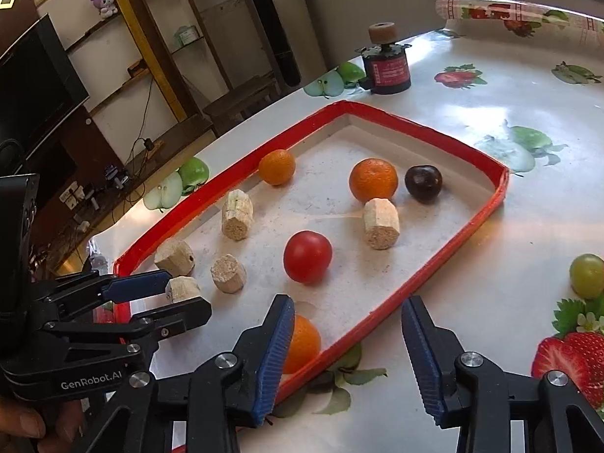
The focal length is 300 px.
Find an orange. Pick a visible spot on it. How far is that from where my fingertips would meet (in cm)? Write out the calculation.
Where the fingertips would meet: pixel (348, 308), depth ≈ 12.9 cm
Orange: pixel (374, 178), depth ≈ 21.3 cm
Forward = object depth − fingertip depth = 21.3 − 12.9 = 8.4 cm
Right of the fingertips ≈ 2.0 cm
Down from the fingertips ≈ -7.0 cm
Total distance = √(forward² + right² + down²) = √(8.4² + 2.0² + (-7.0)²) = 11.1 cm
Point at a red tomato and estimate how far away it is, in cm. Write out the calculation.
Location: (309, 251)
Edge pixels: (298, 281), (315, 232)
Size in pixels = √((315 − 298)² + (281 − 232)²) = 52 px
Physical size ≈ 3.3 cm
Depth = focal length × physical size / size in pixels = 300 × 3.3 / 52 = 19.0 cm
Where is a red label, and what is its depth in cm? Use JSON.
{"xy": [391, 71], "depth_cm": 34.1}
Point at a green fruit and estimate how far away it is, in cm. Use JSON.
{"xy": [587, 268], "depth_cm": 13.4}
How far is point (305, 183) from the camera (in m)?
0.275
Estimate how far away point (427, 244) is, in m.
0.200
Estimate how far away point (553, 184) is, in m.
0.204
